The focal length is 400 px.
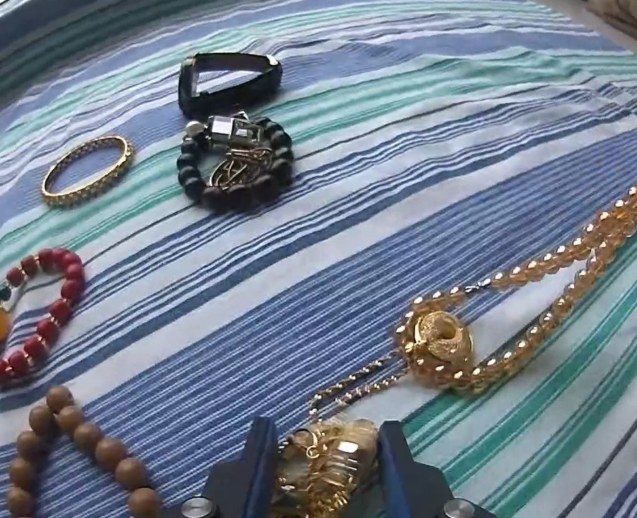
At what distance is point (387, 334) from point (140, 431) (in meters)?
0.097

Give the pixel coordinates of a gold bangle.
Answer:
[86, 179]

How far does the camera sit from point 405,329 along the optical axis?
0.466 ft

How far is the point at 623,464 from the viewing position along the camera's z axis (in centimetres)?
10.3

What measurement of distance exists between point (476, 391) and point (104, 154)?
0.257 m

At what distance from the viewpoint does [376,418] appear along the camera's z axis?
0.124 m

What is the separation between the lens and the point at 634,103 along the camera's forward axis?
0.302 m

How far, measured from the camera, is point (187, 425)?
0.412 ft

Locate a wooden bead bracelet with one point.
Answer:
(80, 467)

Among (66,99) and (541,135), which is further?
(66,99)

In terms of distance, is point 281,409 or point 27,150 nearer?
point 281,409

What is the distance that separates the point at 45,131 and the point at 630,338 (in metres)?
0.429

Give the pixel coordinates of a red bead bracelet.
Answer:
(31, 316)

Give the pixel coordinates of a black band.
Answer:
[230, 77]

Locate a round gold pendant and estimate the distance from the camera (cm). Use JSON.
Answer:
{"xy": [440, 342], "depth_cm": 13.3}

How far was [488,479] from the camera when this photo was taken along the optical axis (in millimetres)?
108

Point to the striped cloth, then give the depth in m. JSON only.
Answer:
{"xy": [459, 159], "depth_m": 0.214}

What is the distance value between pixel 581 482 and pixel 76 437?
0.181m

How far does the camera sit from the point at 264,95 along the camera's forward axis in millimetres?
265

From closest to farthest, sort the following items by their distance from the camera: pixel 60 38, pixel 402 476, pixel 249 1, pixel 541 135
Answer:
pixel 402 476 → pixel 541 135 → pixel 60 38 → pixel 249 1

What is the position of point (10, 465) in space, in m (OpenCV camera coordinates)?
(-0.118, 0.071, 0.104)

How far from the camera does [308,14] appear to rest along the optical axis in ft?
1.356

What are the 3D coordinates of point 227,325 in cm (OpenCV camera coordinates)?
(-3.5, 2.5, 15.1)
